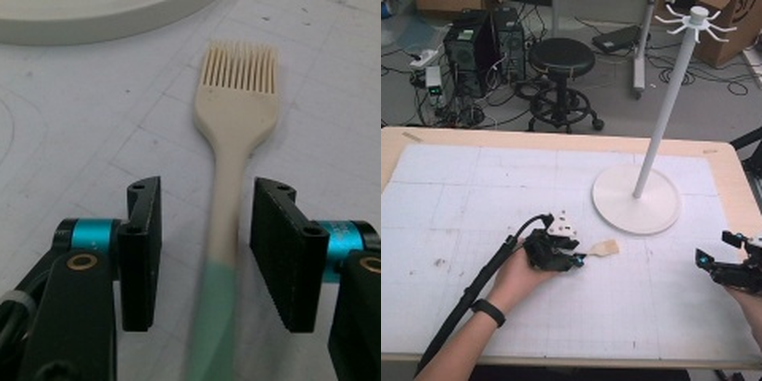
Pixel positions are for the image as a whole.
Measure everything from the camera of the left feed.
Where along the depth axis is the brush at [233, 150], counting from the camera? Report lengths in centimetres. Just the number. 12.5
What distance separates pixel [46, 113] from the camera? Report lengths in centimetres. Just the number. 13.5
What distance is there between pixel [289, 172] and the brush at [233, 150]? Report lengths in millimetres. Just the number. 22
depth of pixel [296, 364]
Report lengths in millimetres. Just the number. 95
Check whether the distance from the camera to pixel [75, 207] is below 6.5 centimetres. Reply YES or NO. NO
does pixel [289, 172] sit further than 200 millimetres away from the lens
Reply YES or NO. NO
